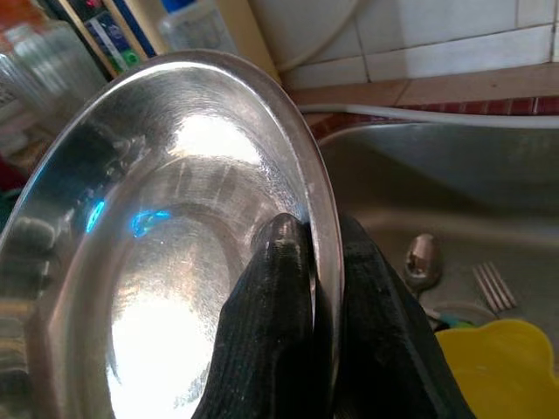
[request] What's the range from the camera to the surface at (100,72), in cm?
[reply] 39.0 centimeters.
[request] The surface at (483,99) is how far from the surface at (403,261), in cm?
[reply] 18.9 centimeters.
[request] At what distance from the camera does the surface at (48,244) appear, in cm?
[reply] 17.3 centimeters.
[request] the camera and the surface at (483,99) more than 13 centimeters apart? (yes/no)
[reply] Yes.
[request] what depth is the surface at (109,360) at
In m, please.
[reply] 0.154 meters.
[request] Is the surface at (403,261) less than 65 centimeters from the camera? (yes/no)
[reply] Yes.
